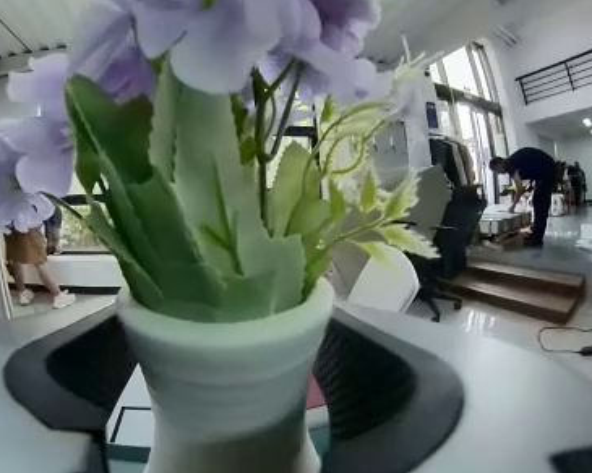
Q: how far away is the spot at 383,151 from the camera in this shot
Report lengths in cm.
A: 275.0 cm
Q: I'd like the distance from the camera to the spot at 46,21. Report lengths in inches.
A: 36.5 in
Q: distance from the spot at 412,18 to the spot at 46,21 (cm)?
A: 384.5 cm
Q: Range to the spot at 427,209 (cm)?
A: 263.9 cm
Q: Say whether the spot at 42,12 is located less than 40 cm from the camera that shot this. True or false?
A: False
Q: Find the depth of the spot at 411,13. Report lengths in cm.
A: 196.1 cm
